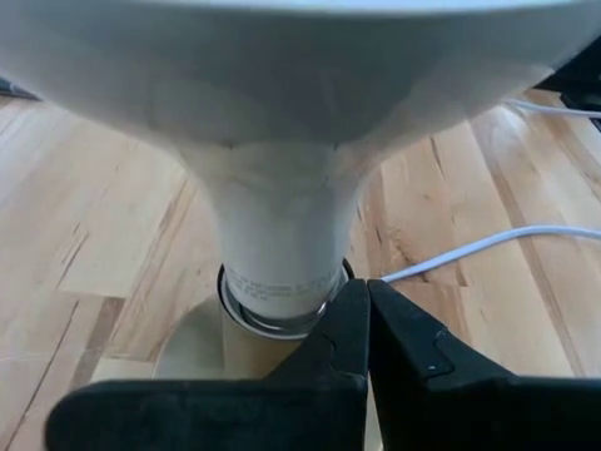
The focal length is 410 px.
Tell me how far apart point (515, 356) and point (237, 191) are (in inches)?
7.00

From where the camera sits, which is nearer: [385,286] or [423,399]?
[423,399]

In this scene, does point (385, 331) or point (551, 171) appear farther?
point (551, 171)

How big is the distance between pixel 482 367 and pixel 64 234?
0.23 m

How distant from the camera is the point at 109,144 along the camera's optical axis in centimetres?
28.5

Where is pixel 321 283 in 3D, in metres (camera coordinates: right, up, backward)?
(0.006, -0.016, -0.114)

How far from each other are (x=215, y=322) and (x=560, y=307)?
0.19 meters

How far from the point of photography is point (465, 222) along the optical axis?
26.0 centimetres

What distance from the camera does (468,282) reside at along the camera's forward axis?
0.738 ft

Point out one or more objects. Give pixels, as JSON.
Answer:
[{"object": "white cord", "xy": [532, 231]}]

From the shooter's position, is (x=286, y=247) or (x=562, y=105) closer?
(x=286, y=247)

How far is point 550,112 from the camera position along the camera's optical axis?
0.38 m

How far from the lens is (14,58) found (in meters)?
0.05

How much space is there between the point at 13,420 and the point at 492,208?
0.28 m

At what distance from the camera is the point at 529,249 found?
0.25 m

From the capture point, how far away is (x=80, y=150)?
27.8cm

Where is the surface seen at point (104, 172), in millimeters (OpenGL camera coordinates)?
(-122, 33, -265)

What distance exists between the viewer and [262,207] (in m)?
0.09
